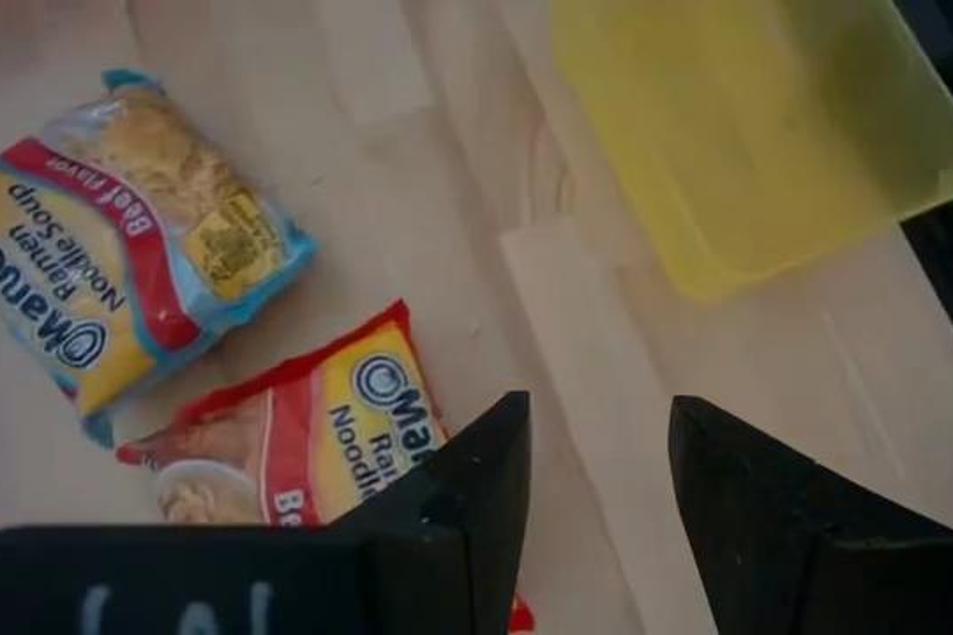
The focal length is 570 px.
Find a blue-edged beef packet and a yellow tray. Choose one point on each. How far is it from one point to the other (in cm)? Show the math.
Blue-edged beef packet: at (140, 230), depth ≈ 23.4 cm
Yellow tray: at (754, 131), depth ≈ 30.0 cm
Offset in the image plane ≈ 28.3 cm
Depth offset = 30.0 - 23.4 = 6.6 cm
Distance = sqrt(offset in the image plane^2 + depth offset^2) = sqrt(28.3^2 + 6.6^2) = 29.1 cm
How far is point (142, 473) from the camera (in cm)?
24.6
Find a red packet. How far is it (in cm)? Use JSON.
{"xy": [315, 433], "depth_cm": 21.4}
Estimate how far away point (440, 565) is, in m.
0.048
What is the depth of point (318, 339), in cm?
26.3
